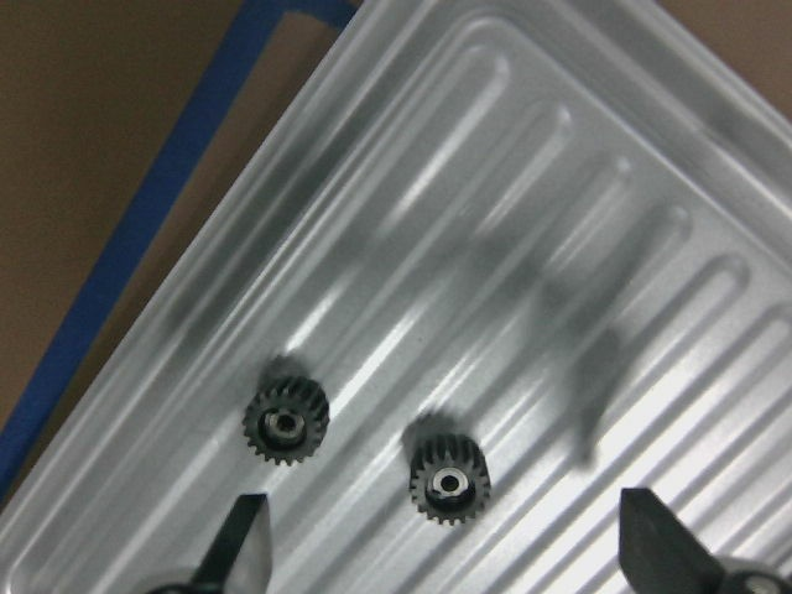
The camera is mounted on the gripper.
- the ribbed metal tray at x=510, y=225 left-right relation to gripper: right
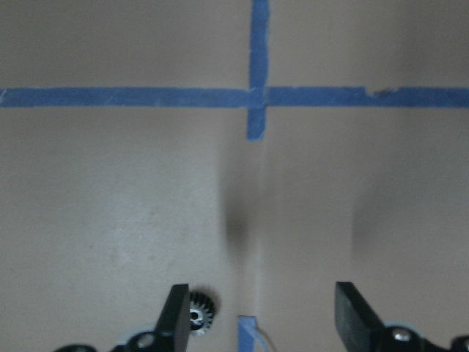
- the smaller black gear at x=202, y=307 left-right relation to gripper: left
